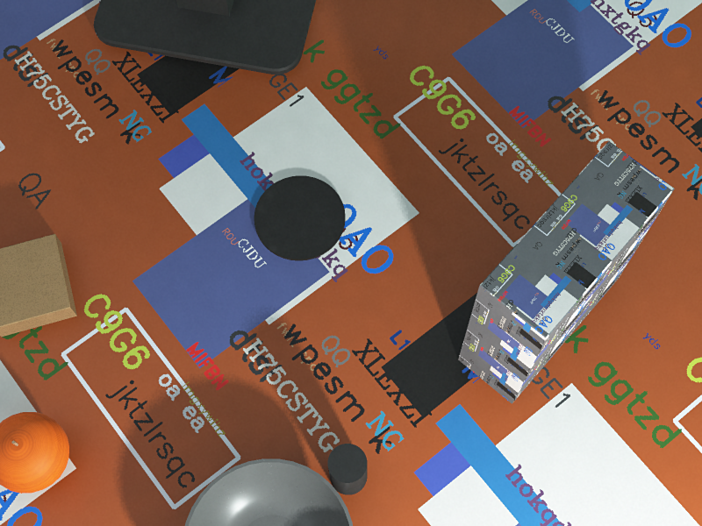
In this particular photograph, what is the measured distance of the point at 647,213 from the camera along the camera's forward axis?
0.834m

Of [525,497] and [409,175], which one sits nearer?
[525,497]

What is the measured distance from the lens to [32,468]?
3.001 ft

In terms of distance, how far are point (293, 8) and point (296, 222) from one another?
0.785 feet

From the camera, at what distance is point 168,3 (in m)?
1.136

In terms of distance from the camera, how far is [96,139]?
1.091 meters

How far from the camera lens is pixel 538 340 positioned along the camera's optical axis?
81.5 cm

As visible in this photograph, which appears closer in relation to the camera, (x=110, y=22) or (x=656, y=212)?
(x=656, y=212)

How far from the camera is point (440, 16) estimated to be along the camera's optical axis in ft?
3.734

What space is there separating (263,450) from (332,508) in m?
0.088

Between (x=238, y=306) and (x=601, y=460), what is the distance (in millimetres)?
360

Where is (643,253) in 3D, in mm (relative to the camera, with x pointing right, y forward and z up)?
(279, 1039, 9)

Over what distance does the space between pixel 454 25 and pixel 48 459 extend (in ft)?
1.933

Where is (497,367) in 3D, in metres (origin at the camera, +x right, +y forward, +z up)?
(0.126, 0.936, -0.090)

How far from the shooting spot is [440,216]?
105.6 cm

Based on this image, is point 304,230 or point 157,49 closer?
point 304,230

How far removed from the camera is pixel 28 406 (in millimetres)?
993
